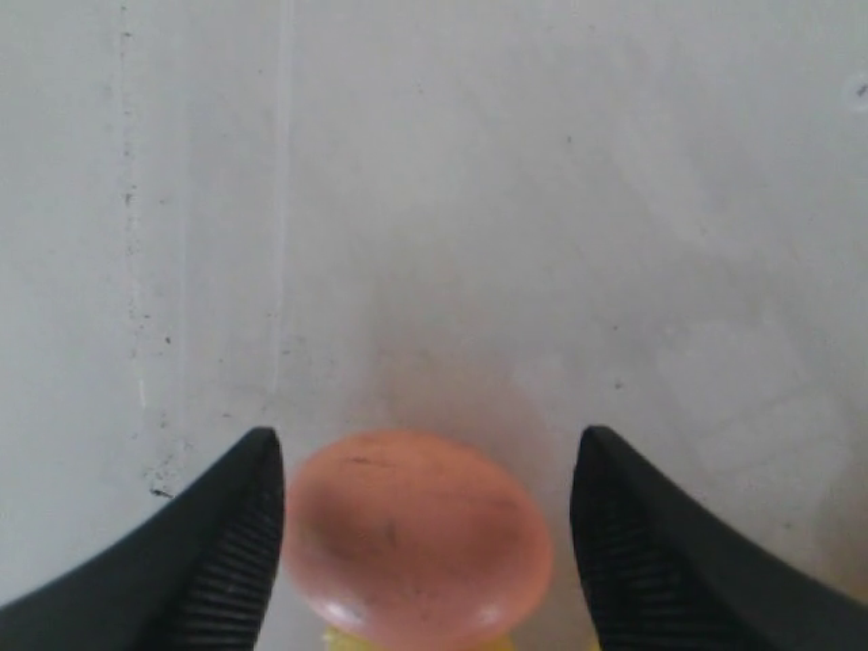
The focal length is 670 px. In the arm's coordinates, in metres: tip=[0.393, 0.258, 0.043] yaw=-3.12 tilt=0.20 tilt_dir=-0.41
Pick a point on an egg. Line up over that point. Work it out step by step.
Egg: pixel (414, 536)
Going straight down, the gripper lands at: (439, 444)
Offset right in the image ≈ -0.002 m
Offset up in the image ≈ -0.012 m
Image right, in the arm's axes = (cos(yaw), sin(yaw)) = (cos(-3.12), sin(-3.12)) = (-1.000, -0.022)
Image up, in the arm's axes = (-sin(yaw), cos(yaw)) = (0.022, -1.000)
Move = offset right * image right + offset up * image up = -0.002 * (-1.000, -0.022) + (-0.012) * (0.022, -1.000) = (0.002, 0.012) m
Goal = tip + move = (0.393, 0.258) + (0.002, 0.012) = (0.395, 0.270) m
Length of the move = sqrt(0.002^2 + 0.012^2) = 0.012 m
Lined up already (within 0.02 m)? 0.012 < 0.02, so yes
